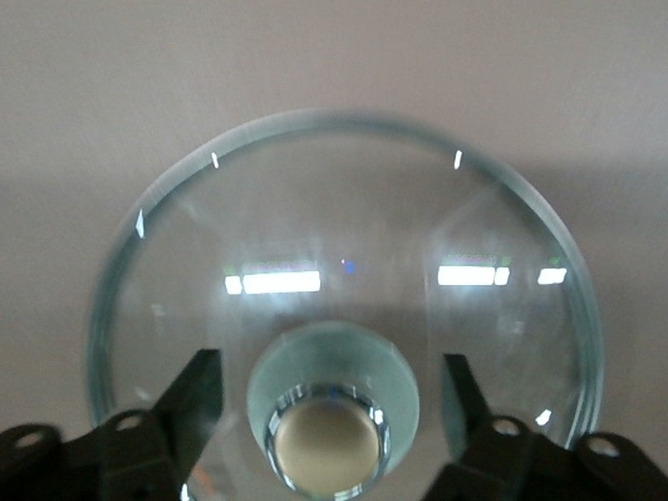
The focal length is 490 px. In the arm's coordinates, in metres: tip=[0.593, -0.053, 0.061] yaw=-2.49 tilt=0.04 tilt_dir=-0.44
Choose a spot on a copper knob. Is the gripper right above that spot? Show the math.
Copper knob: pixel (329, 438)
Going straight down, the gripper lands at: (331, 389)
Gap right in the image: about 0.000 m
Gap up in the image: about -0.012 m
Image right, in the arm's axes = (cos(yaw), sin(yaw)) = (cos(-2.49), sin(-2.49)) = (-0.795, -0.606)
Image up, in the arm's axes = (-sin(yaw), cos(yaw)) = (0.606, -0.795)
Move = gap right * image right + gap up * image up = 0.000 * (-0.795, -0.606) + (-0.012) * (0.606, -0.795) = (-0.007, 0.010) m
Target = tip + move = (0.593, -0.053) + (-0.007, 0.010) = (0.586, -0.043) m
Distance to move = sqrt((-0.007)^2 + 0.010^2) = 0.012 m
Lined up (within 0.02 m)? 0.012 < 0.02, so yes
